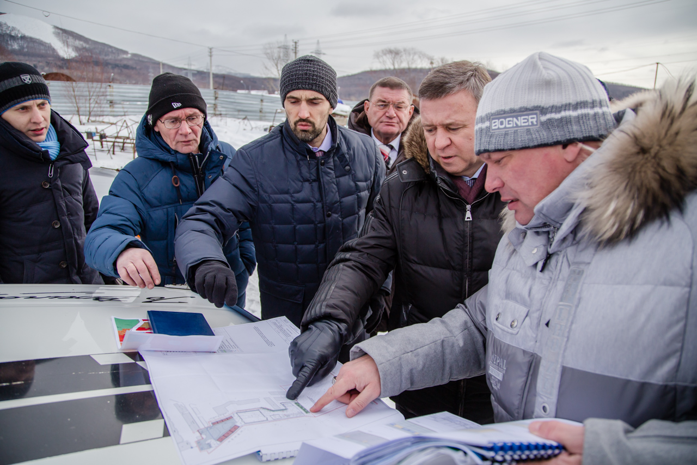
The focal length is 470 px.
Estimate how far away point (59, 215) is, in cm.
166.1
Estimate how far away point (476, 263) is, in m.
1.098
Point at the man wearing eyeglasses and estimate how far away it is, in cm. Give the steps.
Position in the image: (164, 194)
Endpoints: (150, 288), (183, 77)
Size in the image = sqrt((183 - 150)^2 + (288 - 77)^2) = 214 px
Actual size: about 66.3 cm
Depth = focal length * actual size / size in the image = 470 * 66.3 / 214 = 145.6 cm
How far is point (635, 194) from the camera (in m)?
0.657
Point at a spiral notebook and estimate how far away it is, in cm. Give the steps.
Position in the image: (415, 442)
Endpoints: (300, 448), (579, 423)
Size in the image = sqrt((579 - 300)^2 + (448 - 423)^2) = 280 px
Actual size: about 36.8 cm
Depth = focal length * actual size / size in the image = 470 * 36.8 / 280 = 61.8 cm
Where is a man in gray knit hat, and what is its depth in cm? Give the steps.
Position in the image: (287, 198)
Endpoints: (228, 305), (335, 72)
Size in the image = sqrt((335 - 228)^2 + (305 - 72)^2) = 256 px
Actual size: about 77.5 cm
Depth = focal length * actual size / size in the image = 470 * 77.5 / 256 = 142.3 cm
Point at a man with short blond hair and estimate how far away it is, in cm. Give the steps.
Position in the image: (416, 242)
Endpoints: (399, 410), (472, 64)
Size in the image = sqrt((472 - 399)^2 + (410 - 64)^2) = 354 px
Actual size: about 85.9 cm
Depth = focal length * actual size / size in the image = 470 * 85.9 / 354 = 114.0 cm
